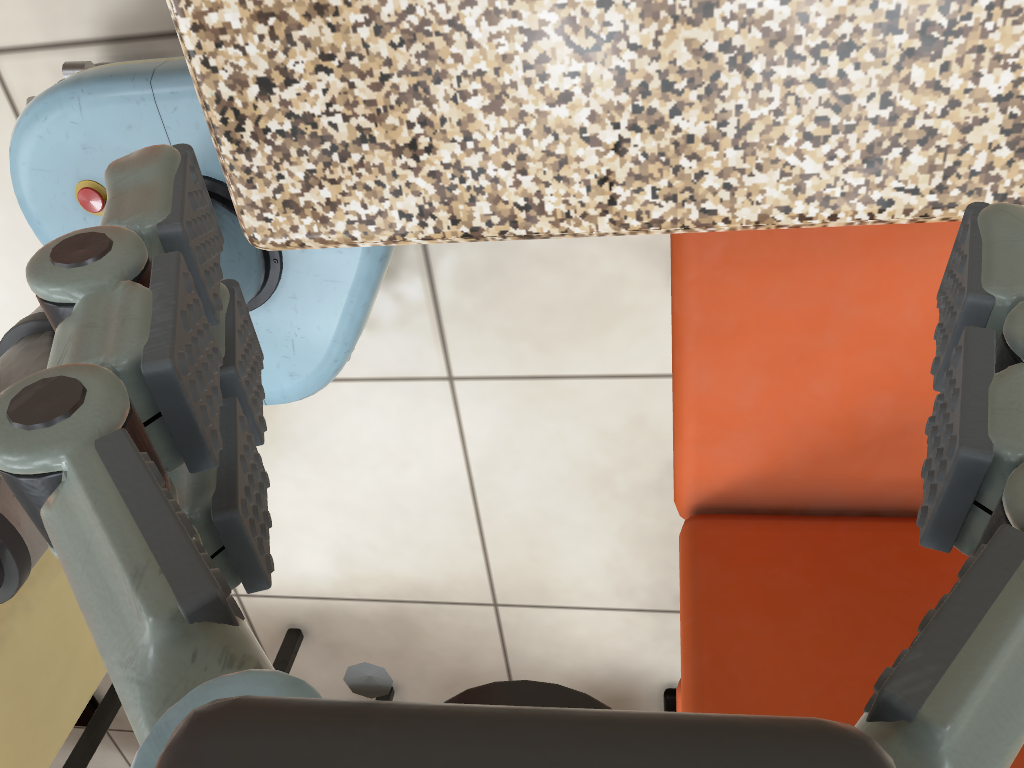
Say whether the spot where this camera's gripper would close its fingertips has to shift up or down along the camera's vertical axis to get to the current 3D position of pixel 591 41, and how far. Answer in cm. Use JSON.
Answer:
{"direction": "up", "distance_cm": 14.5}

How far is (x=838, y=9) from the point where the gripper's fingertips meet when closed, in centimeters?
32.2

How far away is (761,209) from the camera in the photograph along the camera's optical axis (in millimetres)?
455

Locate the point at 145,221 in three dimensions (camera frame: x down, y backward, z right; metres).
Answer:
(-0.022, -0.116, -0.050)

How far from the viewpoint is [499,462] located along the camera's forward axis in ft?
5.230

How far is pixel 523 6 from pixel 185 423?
1.197ft

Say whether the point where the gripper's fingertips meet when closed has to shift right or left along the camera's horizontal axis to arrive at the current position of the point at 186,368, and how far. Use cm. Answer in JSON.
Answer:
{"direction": "left", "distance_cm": 4.8}

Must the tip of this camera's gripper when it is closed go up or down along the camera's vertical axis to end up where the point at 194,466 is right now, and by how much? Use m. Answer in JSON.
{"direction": "down", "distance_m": 0.032}

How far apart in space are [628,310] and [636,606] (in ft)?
2.350

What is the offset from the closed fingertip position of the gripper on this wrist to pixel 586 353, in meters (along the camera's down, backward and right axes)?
(-0.029, -1.277, 0.112)

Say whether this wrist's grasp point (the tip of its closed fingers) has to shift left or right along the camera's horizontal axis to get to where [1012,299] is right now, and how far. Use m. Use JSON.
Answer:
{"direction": "right", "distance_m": 0.055}

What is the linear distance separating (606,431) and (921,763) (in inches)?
56.97

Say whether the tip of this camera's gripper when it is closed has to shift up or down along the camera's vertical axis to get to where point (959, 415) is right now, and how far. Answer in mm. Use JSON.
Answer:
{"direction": "down", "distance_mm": 25}

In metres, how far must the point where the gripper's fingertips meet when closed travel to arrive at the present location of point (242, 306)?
0.059

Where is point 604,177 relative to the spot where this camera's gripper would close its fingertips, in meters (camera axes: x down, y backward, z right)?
(-0.088, -0.313, 0.038)

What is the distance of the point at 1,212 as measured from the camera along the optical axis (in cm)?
142.2

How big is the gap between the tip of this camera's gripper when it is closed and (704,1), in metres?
0.309

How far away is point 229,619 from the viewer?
0.245 ft

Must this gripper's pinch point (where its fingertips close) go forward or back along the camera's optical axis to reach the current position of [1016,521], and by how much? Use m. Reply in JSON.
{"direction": "back", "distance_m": 0.055}

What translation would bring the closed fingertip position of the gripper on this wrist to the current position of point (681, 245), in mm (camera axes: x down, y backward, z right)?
(-98, -599, 136)
